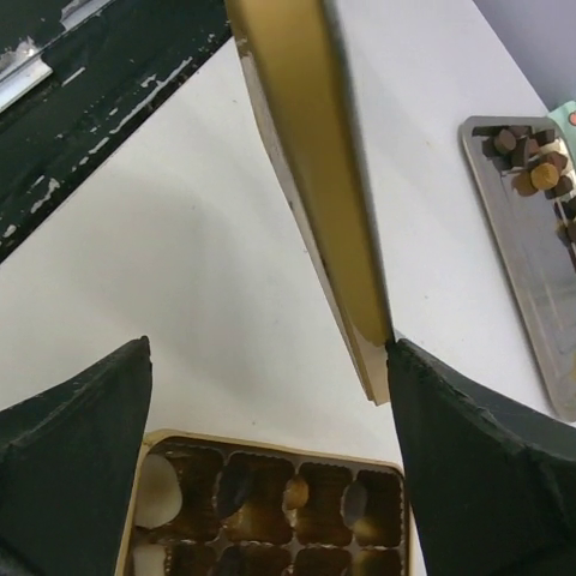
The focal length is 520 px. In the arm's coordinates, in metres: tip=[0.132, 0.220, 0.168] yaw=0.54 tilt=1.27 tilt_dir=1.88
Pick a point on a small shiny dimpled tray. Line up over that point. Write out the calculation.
Small shiny dimpled tray: pixel (245, 509)
Going straight down, the gripper lands at: (88, 394)
Gap right in the picture ≈ 0.076 m
Gap up in the picture ≈ -0.057 m
Picture right, in the arm's axes = (cos(yaw), sin(yaw)) = (cos(0.54), sin(0.54)) = (0.858, 0.514)
Picture up, in the arm's axes = (-sin(yaw), cos(yaw)) = (-0.514, 0.858)
Move = gap right × picture right + gap up × picture up = 0.076 × (0.858, 0.514) + (-0.057) × (-0.514, 0.858) = (0.095, -0.010) m
Goal = tip + move = (0.132, 0.220) + (0.095, -0.010) = (0.227, 0.210) m
Distance to move = √(0.095² + (-0.010)²) = 0.096 m
Already lined up (within 0.02 m)? 0.096 ≥ 0.02, so no
